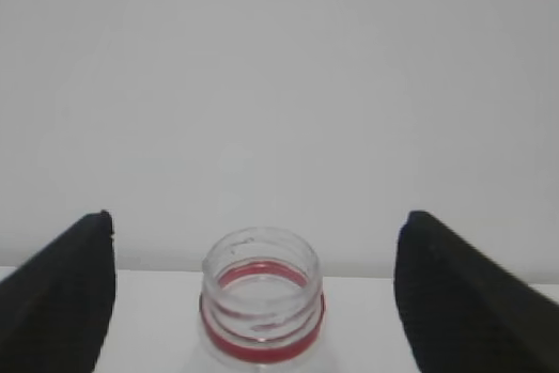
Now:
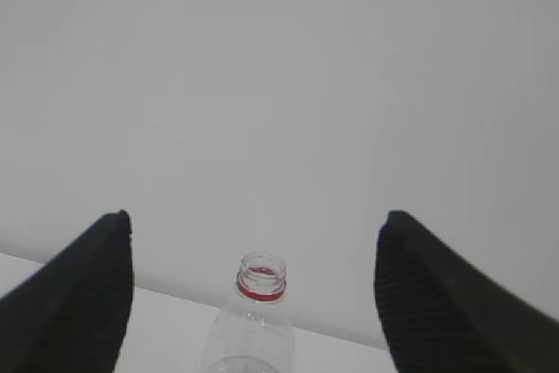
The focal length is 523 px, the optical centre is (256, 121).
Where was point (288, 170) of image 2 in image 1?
[255, 62]
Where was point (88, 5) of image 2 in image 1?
out of view
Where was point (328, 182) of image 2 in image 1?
[320, 67]
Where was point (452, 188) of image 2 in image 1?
[512, 36]
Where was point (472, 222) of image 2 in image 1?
[545, 82]
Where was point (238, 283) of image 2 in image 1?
[207, 328]
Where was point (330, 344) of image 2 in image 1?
[361, 293]
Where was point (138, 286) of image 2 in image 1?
hidden
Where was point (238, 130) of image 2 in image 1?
[165, 14]
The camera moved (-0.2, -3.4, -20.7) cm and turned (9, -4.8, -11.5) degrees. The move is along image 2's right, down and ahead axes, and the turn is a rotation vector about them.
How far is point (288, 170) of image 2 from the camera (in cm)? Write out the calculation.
Match in image 1: (255, 62)
Lens distortion: small
Corrected for the turn = (255, 62) rotated by (-9, 4.8, 11.5) degrees = (302, 149)
Disparity in y = 149 - 170 = -21 px
Pixels from centre = 149 - 121 = 28 px
Depth = (focal length * move down - pixels from centre * move ahead) / disparity = (523 * (-3.4) - 28 * (-20.7)) / (-21) = (-1778.2 - (-579.6)) / (-21) = -1198.6 / (-21) = 57.1 cm
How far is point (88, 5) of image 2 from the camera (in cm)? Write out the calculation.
Match in image 1: out of view, so can't triangulate
Estimated depth: about 56.0 cm
